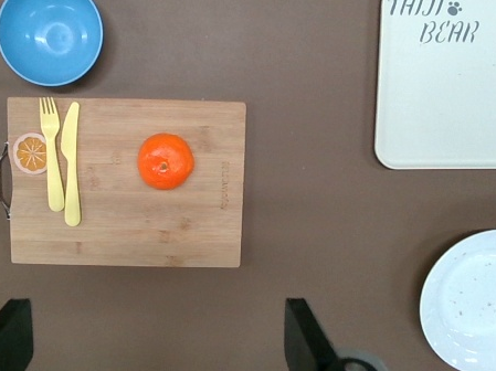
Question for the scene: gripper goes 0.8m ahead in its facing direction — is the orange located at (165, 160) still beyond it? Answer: No.
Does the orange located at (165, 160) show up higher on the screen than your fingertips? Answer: Yes.
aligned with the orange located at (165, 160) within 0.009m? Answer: No.
